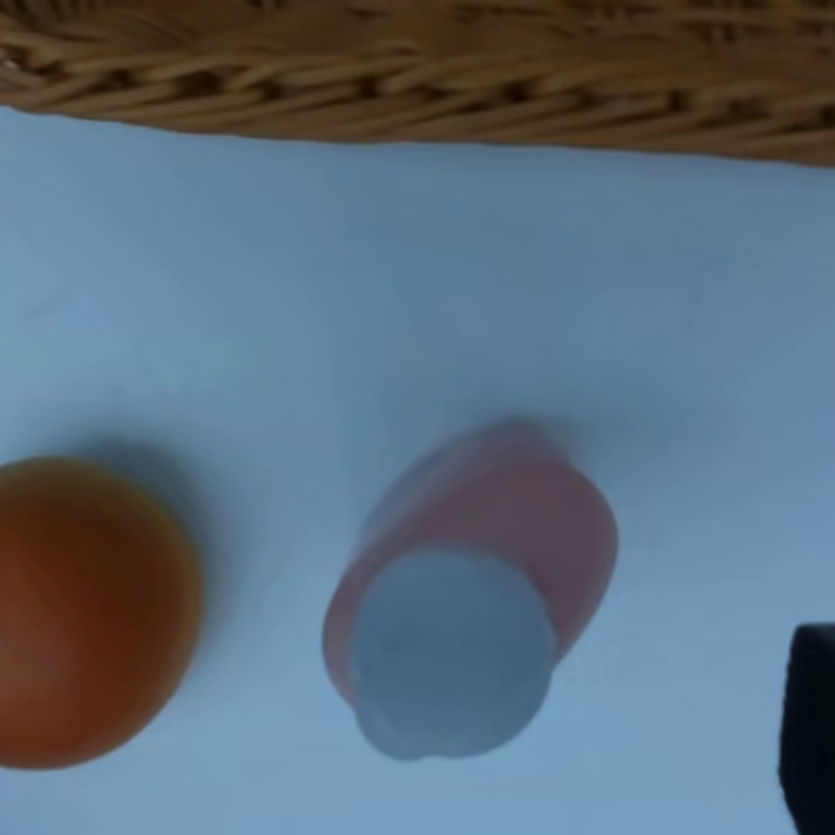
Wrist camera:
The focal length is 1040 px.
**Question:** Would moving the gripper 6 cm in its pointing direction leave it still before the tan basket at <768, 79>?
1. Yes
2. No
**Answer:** 1.

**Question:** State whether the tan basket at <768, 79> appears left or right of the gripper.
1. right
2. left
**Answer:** 1.

